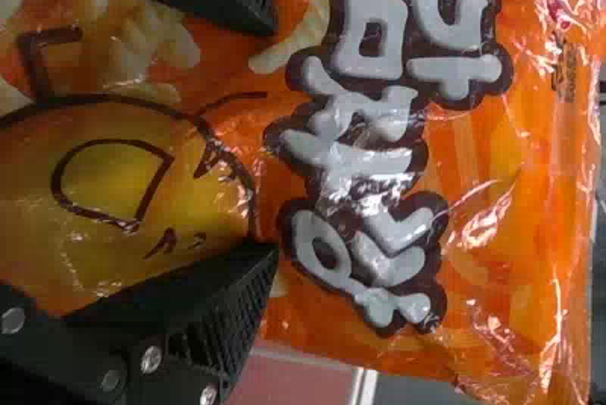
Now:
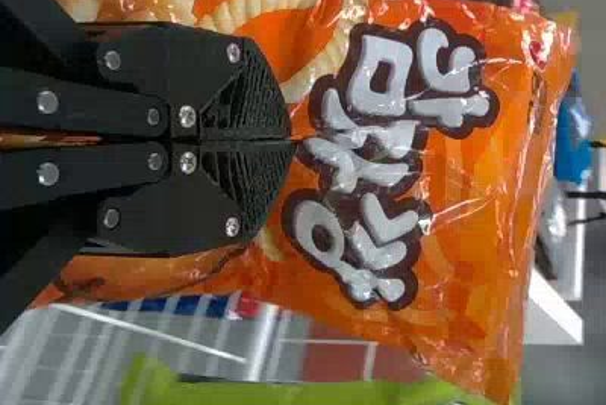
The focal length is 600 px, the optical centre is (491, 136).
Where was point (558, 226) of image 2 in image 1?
hidden
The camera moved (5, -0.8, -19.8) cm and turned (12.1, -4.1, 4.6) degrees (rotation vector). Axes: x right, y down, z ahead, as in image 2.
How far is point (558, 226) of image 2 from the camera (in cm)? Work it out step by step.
In image 1: hidden, so can't triangulate
Estimated depth ≈ 169.4 cm
